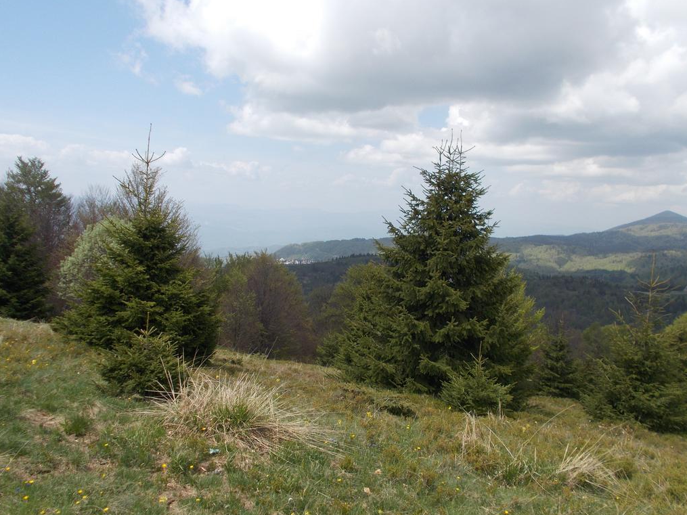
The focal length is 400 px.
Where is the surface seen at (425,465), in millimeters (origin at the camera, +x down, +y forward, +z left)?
(2585, 4973, -1007)

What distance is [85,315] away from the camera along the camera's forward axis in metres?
8.61

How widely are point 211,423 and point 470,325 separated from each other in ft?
20.2

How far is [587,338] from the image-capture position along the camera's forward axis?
6636 centimetres

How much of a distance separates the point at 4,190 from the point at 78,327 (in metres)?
35.1

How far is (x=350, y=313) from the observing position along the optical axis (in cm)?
2380

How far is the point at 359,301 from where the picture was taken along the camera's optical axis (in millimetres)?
20598

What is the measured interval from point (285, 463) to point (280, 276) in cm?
3004

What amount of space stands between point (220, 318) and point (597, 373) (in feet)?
59.3

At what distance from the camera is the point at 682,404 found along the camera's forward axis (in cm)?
1306

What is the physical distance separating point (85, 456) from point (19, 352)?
4837mm

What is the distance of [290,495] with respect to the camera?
3.90 meters

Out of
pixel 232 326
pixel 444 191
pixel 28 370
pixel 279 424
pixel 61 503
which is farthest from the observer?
pixel 232 326

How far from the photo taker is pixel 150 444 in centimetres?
442

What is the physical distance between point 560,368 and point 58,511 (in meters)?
28.5

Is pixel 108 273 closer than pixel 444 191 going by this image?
Yes

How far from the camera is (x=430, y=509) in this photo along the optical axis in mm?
4042

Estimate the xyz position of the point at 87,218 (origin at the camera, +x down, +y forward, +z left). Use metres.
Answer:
(-2.58, 25.90, 17.01)

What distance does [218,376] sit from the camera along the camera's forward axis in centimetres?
755

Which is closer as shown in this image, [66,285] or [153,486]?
[153,486]

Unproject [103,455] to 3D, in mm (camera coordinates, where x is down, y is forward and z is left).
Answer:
(2092, 4119, 2534)

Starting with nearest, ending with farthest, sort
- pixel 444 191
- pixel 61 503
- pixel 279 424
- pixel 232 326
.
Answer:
pixel 61 503 < pixel 279 424 < pixel 444 191 < pixel 232 326

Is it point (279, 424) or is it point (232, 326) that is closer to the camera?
point (279, 424)
